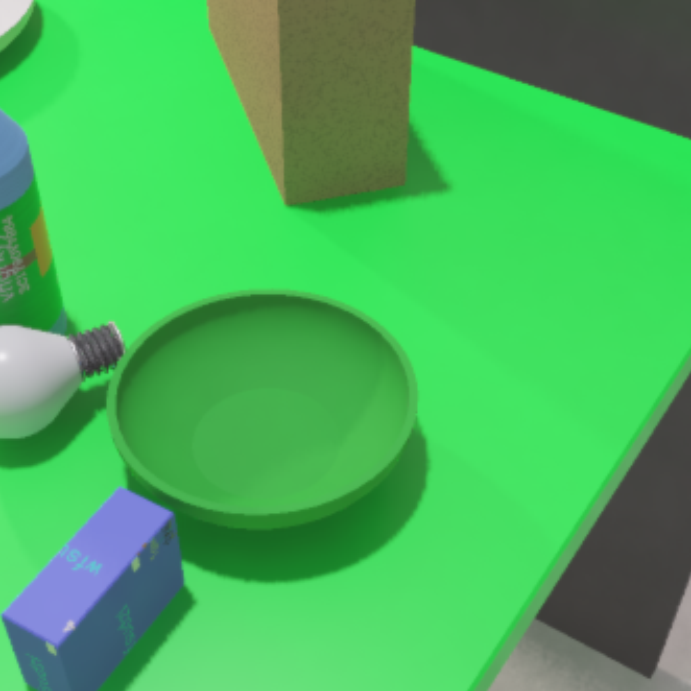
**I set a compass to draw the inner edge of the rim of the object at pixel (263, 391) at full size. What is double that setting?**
About 0.143 m.

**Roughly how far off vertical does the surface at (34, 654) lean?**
About 0 deg.

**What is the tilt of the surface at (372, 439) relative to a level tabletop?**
About 34 deg.

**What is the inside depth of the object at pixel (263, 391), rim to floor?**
About 0.037 m.

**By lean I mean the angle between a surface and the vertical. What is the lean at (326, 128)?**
About 0 deg.

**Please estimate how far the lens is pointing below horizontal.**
About 44 deg.

